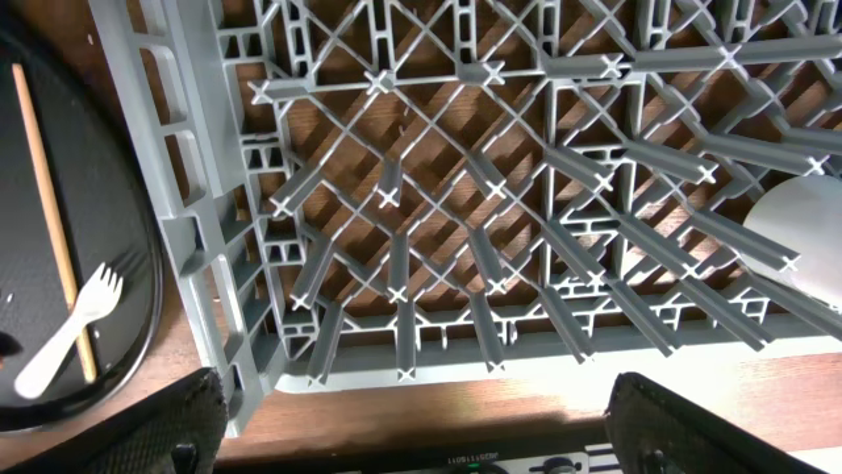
If you stood behind the camera looking the way it points, which hand would be on the side of the fork at pixel 98,300: right or left? Answer: left
Suppose the fork at pixel 98,300 were carried across to the other side of the gripper. Would the gripper then be to the left of it, as the camera sees it? Answer: yes
If you convert top-origin pixel y to y-up coordinates using y' = height - y, which has the larger y', the fork at pixel 98,300 or the wooden stick at pixel 30,123? Answer: the wooden stick
